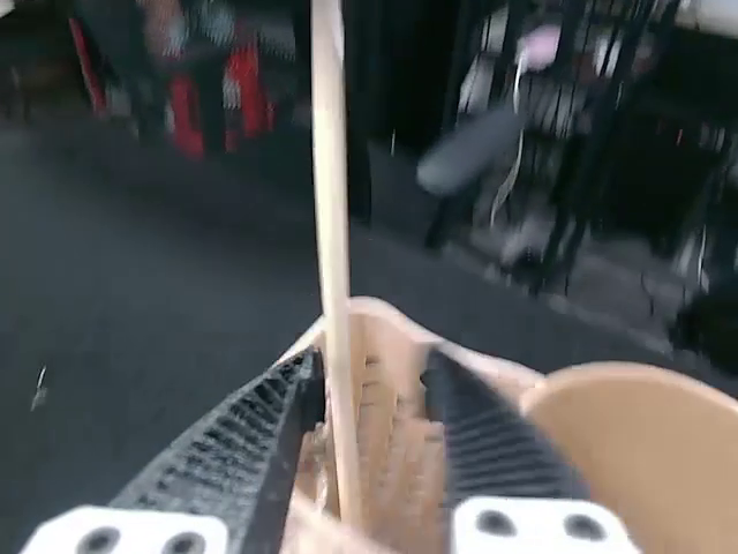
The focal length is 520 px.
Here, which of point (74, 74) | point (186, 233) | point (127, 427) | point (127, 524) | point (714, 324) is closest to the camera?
point (127, 524)

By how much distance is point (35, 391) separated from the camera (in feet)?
1.106

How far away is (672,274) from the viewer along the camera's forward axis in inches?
58.26

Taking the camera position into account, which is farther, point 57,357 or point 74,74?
point 74,74

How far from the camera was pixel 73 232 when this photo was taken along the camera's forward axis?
448mm

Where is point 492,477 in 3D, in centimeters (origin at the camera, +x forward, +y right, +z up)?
(8.5, 1.8, -3.2)

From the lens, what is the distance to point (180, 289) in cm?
40.8

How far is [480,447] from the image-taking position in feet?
0.301

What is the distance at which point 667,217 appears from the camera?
1.526 meters

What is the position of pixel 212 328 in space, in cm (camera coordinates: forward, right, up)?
(38.0, -12.4, -3.7)

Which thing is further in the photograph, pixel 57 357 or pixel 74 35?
pixel 74 35

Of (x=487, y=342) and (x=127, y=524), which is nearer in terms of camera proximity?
(x=127, y=524)

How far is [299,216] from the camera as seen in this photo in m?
0.480

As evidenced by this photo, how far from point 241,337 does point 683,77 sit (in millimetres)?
1332

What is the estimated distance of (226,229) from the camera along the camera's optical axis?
46.2cm

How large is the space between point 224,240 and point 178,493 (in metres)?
0.390

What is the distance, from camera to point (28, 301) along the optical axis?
0.391 meters

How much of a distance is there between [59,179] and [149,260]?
157 mm

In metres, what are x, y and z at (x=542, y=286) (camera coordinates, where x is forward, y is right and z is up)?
(1.373, 0.423, -0.025)

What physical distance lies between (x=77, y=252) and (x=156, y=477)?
16.24 inches

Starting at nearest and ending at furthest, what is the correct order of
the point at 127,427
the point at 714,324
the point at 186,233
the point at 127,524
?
the point at 127,524 < the point at 127,427 < the point at 186,233 < the point at 714,324

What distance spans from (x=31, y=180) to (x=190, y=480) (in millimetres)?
524

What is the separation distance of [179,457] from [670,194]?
165.0 cm
